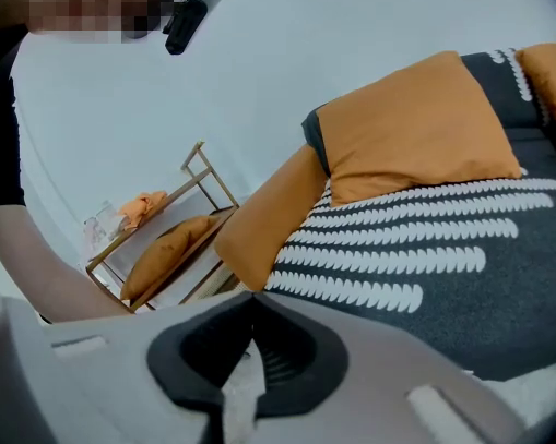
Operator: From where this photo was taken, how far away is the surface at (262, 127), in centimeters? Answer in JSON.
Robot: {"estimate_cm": 80.0}
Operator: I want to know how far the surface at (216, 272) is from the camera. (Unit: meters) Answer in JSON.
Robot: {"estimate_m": 0.991}
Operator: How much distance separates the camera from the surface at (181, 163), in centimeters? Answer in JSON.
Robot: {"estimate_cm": 87.3}
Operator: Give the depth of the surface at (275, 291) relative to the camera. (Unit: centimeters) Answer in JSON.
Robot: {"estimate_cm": 38.5}
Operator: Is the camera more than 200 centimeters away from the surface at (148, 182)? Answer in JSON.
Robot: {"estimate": false}
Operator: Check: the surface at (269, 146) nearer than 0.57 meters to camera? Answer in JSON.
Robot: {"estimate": false}
